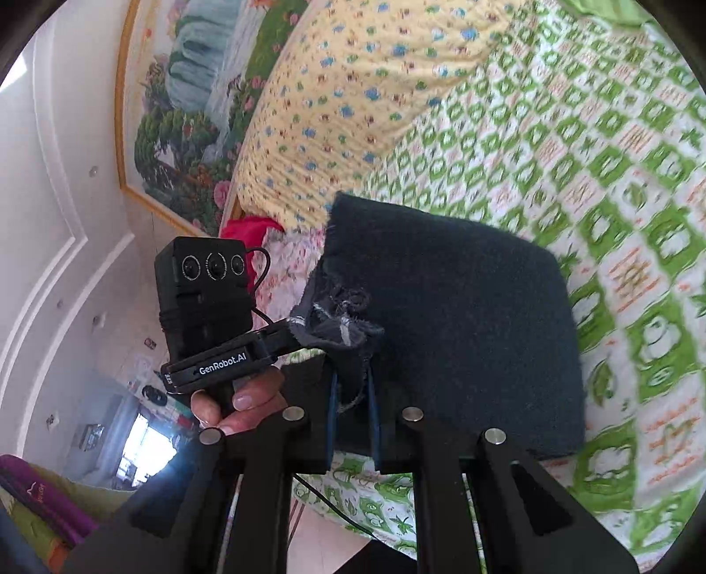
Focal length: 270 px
Question: distance camera the spot at pixel (214, 176)
Measure in mm.
Answer: Somewhere near 1150 mm.

Question: how far is the spot at pixel (294, 271) from the spot at pixel (559, 196) in real life
Measure in mm.
Answer: ~695 mm

Question: Please compare the spot at pixel (559, 196) and the spot at pixel (144, 390) and say which is nearer to the camera.
Answer: The spot at pixel (559, 196) is closest.

Question: When you look at this photo, can you tell me which of the two, the spot at pixel (184, 243) or the spot at pixel (294, 271), is positioned farther away from the camera that took it?
Answer: The spot at pixel (294, 271) is the farther one.

